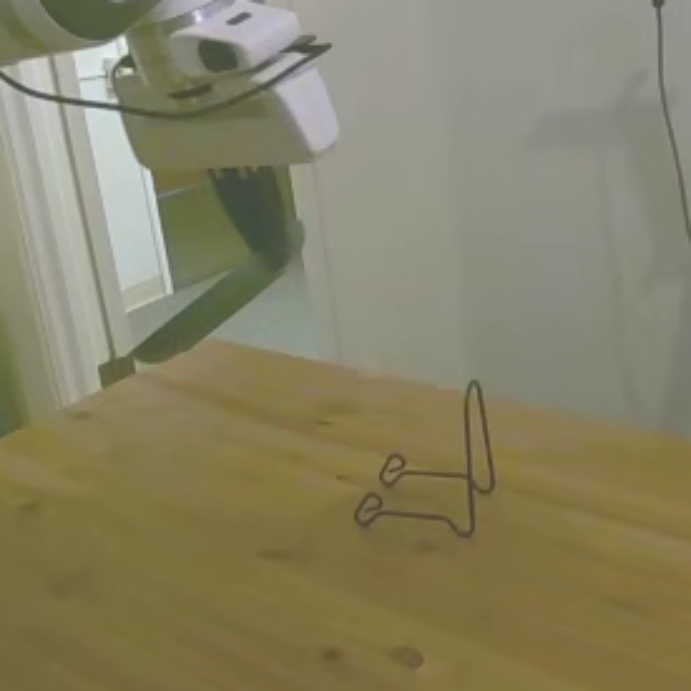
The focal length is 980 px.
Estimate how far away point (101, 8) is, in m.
0.616
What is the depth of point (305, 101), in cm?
69.9
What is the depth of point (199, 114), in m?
0.764
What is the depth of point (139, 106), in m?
0.800
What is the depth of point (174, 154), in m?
0.808
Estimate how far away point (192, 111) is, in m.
0.770
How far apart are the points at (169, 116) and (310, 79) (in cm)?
14.4
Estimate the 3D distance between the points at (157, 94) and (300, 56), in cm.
13.9
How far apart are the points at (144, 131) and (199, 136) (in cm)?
6.5
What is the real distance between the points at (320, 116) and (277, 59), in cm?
5.1
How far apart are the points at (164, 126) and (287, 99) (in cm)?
15.0
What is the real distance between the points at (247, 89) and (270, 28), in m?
0.049
